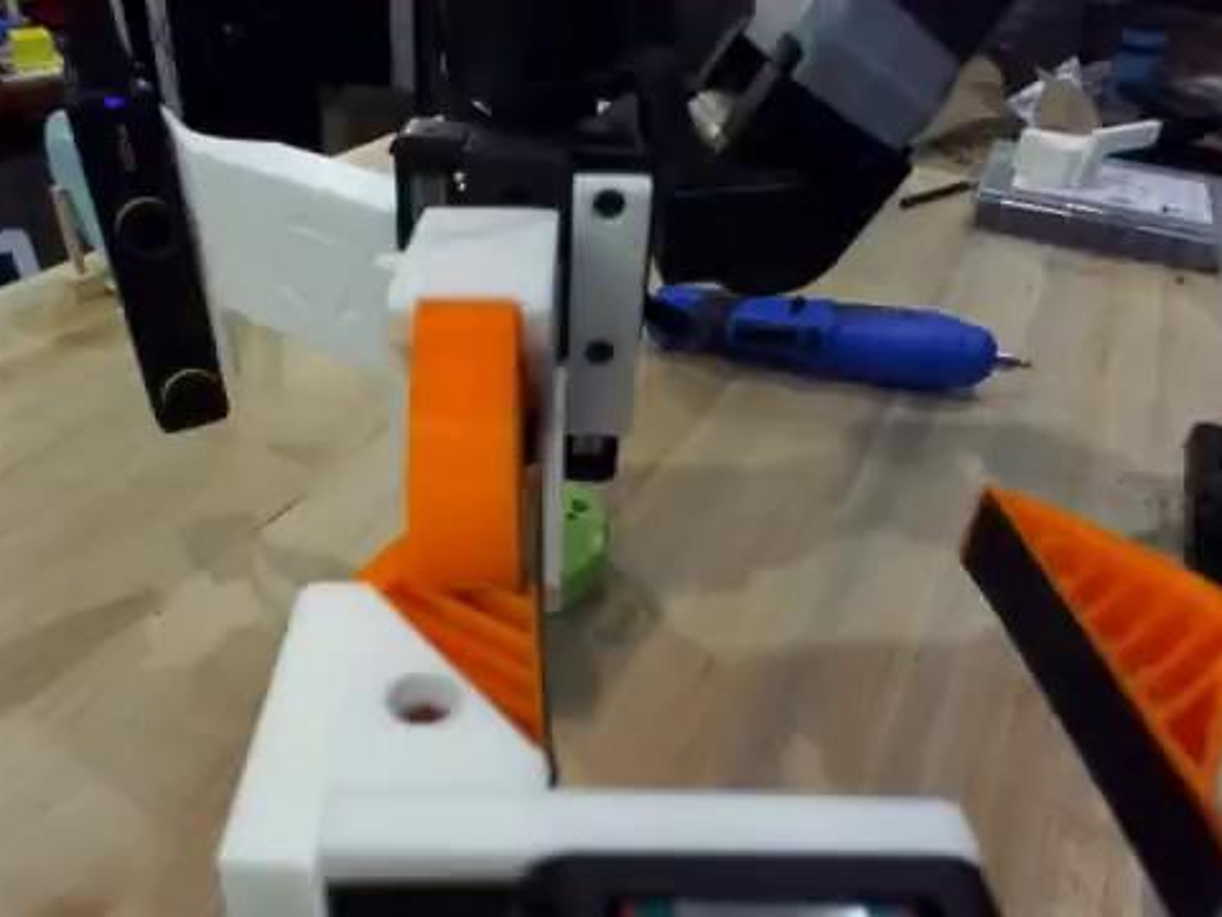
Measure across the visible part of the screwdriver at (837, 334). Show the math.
Actual size ~ 4.5 cm
Edge pixels: (832, 379), (841, 303)
Apparent size = sqrt((841 - 832)**2 + (379 - 303)**2) = 77 px
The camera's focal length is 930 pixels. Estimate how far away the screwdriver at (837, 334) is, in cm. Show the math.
Distance from the camera = focal length * actual size / apparent size = 930 * 4.5 / 77 = 54.4 cm
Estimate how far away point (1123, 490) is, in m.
0.496
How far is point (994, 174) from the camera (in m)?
0.810
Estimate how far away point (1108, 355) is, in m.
0.616
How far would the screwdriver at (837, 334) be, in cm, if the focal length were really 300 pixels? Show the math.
Distance from the camera = focal length * actual size / apparent size = 300 * 4.5 / 77 = 17.5 cm
